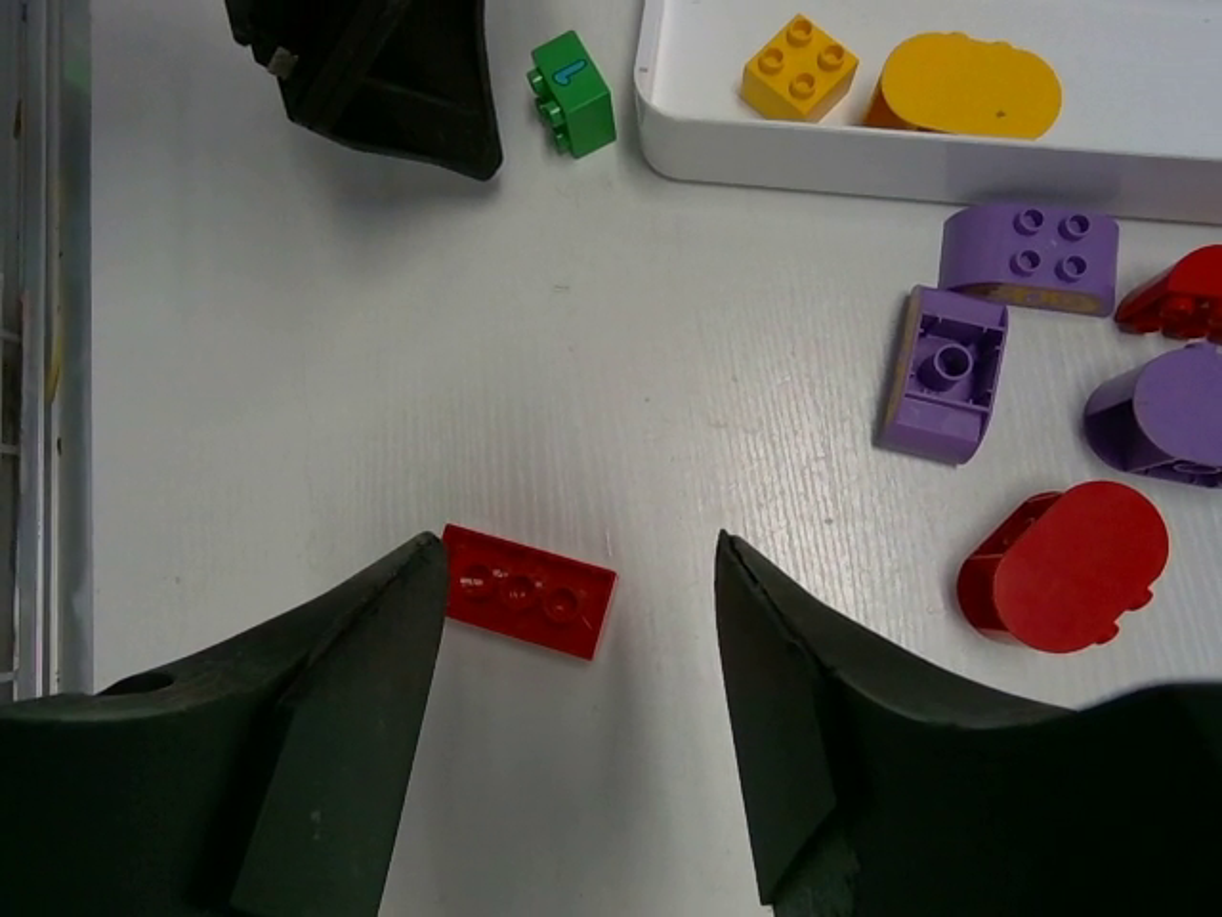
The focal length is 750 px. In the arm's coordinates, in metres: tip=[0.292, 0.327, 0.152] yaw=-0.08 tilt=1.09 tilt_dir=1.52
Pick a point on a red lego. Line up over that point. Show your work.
Red lego: at (516, 591)
Going straight down, the gripper lands at: (611, 582)
Gap right in the image ≈ -0.034 m
Gap up in the image ≈ -0.004 m
Image right, in the arm's axes = (cos(yaw), sin(yaw)) = (cos(-0.08), sin(-0.08)) = (0.997, -0.080)
Image up, in the arm's axes = (-sin(yaw), cos(yaw)) = (0.080, 0.997)
Move = gap right × image right + gap up × image up = -0.034 × (0.997, -0.080) + (-0.004) × (0.080, 0.997) = (-0.034, -0.001) m
Goal = tip + move = (0.292, 0.327) + (-0.034, -0.001) = (0.258, 0.326) m
Length of the move = √((-0.034)² + (-0.001)²) = 0.034 m
Already lined up (within 0.02 m)? 0.034 ≥ 0.02, so no
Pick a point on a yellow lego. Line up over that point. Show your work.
Yellow lego: at (804, 67)
Going straight down, the gripper lands at: (611, 582)
Gap right in the image ≈ 0.073 m
Gap up in the image ≈ 0.195 m
Image right, in the arm's axes = (cos(yaw), sin(yaw)) = (cos(-0.08), sin(-0.08)) = (0.997, -0.080)
Image up, in the arm's axes = (-sin(yaw), cos(yaw)) = (0.080, 0.997)
Move = gap right × image right + gap up × image up = 0.073 × (0.997, -0.080) + 0.195 × (0.080, 0.997) = (0.088, 0.189) m
Goal = tip + move = (0.292, 0.327) + (0.088, 0.189) = (0.380, 0.516) m
Length of the move = √(0.088² + 0.189²) = 0.208 m
Already lined up (within 0.02 m)? 0.208 ≥ 0.02, so no
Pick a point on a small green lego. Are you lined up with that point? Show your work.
Small green lego: at (566, 81)
Going straight down, the gripper lands at: (611, 582)
Gap right in the image ≈ -0.018 m
Gap up in the image ≈ 0.187 m
Image right, in the arm's axes = (cos(yaw), sin(yaw)) = (cos(-0.08), sin(-0.08)) = (0.997, -0.080)
Image up, in the arm's axes = (-sin(yaw), cos(yaw)) = (0.080, 0.997)
Move = gap right × image right + gap up × image up = -0.018 × (0.997, -0.080) + 0.187 × (0.080, 0.997) = (-0.003, 0.188) m
Goal = tip + move = (0.292, 0.327) + (-0.003, 0.188) = (0.289, 0.515) m
Length of the move = √((-0.003)² + 0.188²) = 0.188 m
Lined up (within 0.02 m)? 0.188 ≥ 0.02, so no
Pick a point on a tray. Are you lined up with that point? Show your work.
Tray: at (711, 142)
Going straight down, the gripper lands at: (611, 582)
Gap right in the image ≈ 0.036 m
Gap up in the image ≈ 0.159 m
Image right, in the arm's axes = (cos(yaw), sin(yaw)) = (cos(-0.08), sin(-0.08)) = (0.997, -0.080)
Image up, in the arm's axes = (-sin(yaw), cos(yaw)) = (0.080, 0.997)
Move = gap right × image right + gap up × image up = 0.036 × (0.997, -0.080) + 0.159 × (0.080, 0.997) = (0.049, 0.156) m
Goal = tip + move = (0.292, 0.327) + (0.049, 0.156) = (0.341, 0.483) m
Length of the move = √(0.049² + 0.156²) = 0.164 m
Lined up (within 0.02 m)? 0.164 ≥ 0.02, so no
